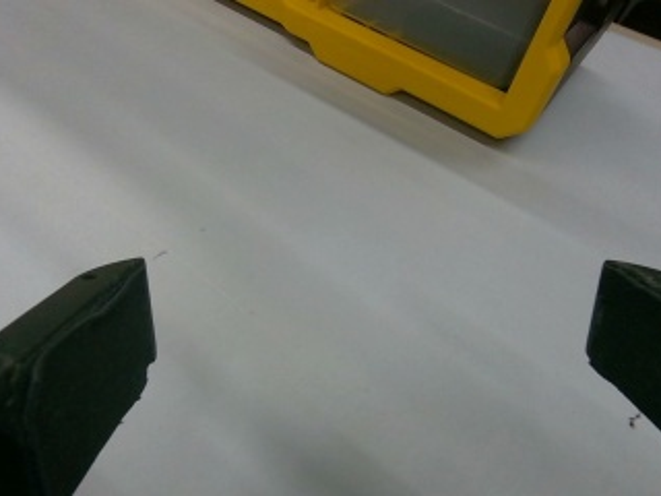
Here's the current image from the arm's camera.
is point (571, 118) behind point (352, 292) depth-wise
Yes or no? Yes.
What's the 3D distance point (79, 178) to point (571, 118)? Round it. 27 centimetres.
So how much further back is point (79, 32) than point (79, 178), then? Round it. 7 centimetres.
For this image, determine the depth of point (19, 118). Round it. 20 centimetres.
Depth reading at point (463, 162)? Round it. 23 centimetres.
